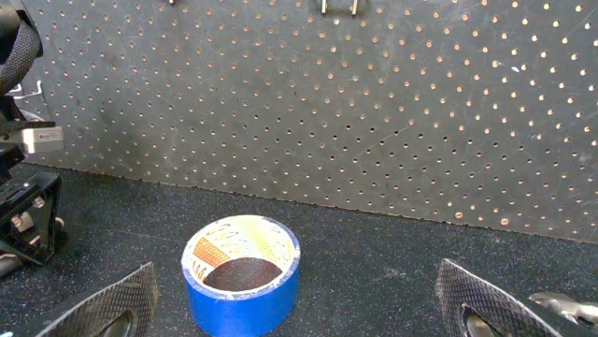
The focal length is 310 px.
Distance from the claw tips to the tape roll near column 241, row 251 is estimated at 198 millimetres.
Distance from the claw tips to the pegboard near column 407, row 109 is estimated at 251 millimetres.
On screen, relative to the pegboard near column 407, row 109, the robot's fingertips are lower.
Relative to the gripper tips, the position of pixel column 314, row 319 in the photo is lower.
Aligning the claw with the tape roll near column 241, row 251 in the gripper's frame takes 55 millimetres to the left and 127 millimetres down.
